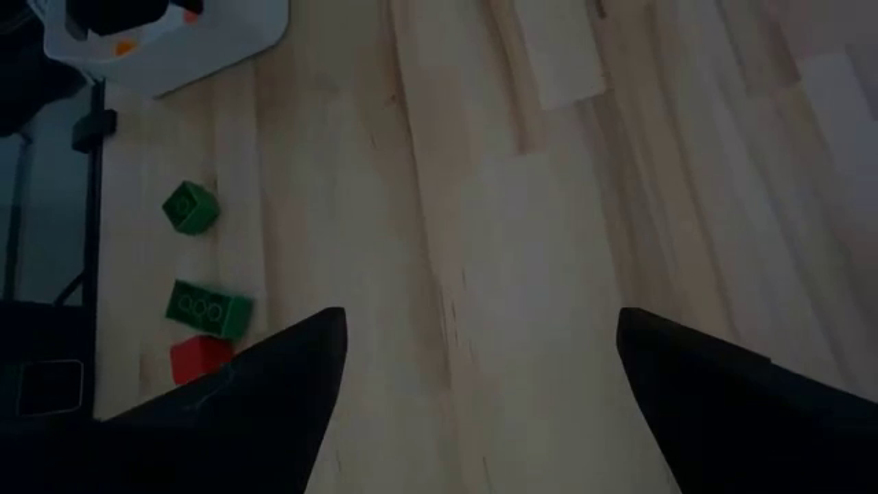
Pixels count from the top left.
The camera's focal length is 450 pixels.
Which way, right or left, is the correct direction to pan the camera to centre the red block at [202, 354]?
left

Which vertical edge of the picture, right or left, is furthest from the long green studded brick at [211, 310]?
right

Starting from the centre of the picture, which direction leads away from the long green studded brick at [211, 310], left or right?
right

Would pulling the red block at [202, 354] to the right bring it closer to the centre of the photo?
yes

